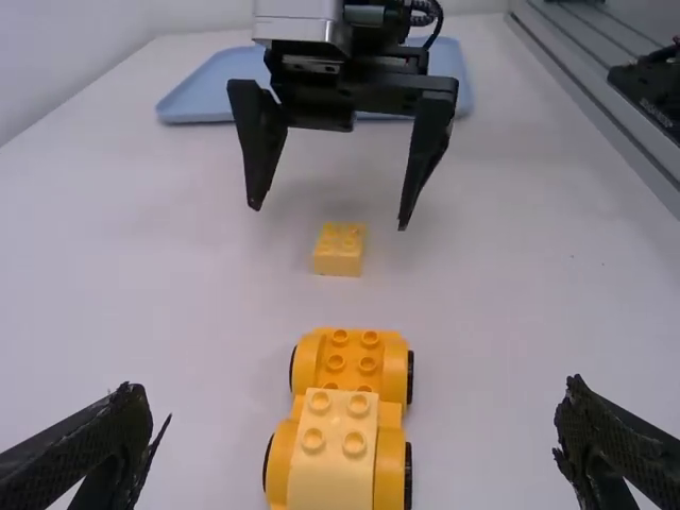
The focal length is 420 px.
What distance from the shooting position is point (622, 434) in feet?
0.239

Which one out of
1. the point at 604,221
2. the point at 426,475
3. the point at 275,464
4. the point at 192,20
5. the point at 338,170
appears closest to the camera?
the point at 275,464

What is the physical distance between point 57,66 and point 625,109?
0.706m

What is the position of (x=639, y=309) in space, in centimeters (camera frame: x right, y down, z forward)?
(17.4, 3.0, 24.6)

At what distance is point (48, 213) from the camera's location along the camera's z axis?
1.199ft

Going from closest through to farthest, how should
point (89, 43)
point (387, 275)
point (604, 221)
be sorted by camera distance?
point (387, 275) < point (604, 221) < point (89, 43)

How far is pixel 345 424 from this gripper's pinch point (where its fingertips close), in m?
0.079

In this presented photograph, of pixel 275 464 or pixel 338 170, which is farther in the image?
pixel 338 170

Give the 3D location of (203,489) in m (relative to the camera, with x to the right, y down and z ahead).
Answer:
(-0.067, 0.105, 0.188)

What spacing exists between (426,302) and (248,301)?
11.6cm

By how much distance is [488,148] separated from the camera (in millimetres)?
398

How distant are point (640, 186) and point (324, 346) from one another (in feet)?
0.981

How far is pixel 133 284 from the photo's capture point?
0.955 feet

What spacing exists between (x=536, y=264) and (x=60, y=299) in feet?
1.077

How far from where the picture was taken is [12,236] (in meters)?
0.344

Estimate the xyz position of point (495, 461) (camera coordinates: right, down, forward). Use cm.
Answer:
(6.7, 9.3, 18.9)

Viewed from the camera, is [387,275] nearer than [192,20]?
Yes

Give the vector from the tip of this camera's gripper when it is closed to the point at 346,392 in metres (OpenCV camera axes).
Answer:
(-0.001, 0.023, 0.083)

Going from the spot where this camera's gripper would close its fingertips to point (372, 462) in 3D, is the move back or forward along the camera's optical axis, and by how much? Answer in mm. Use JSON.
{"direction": "forward", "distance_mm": 61}

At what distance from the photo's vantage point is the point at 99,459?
7.7cm

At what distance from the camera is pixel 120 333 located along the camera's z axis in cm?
25.9

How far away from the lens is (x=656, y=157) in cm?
34.0

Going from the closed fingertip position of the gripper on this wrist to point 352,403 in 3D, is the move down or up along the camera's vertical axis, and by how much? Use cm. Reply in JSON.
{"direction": "down", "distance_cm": 2.6}

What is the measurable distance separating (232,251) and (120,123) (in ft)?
1.025

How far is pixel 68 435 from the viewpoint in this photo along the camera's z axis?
6.9cm

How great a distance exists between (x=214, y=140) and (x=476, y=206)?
0.946 feet
